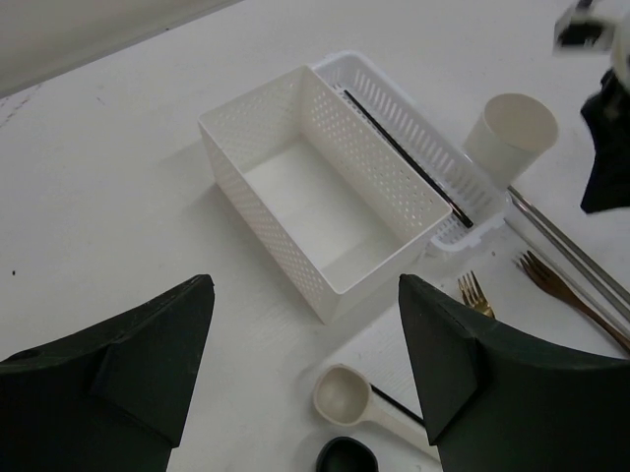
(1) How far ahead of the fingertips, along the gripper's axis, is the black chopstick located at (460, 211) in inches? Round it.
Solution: 8 inches.
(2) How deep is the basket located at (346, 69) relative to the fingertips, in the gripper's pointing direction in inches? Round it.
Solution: 15 inches.
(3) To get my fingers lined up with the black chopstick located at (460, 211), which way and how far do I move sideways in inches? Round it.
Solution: Right: 6 inches.
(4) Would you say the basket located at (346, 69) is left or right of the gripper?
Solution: Right.
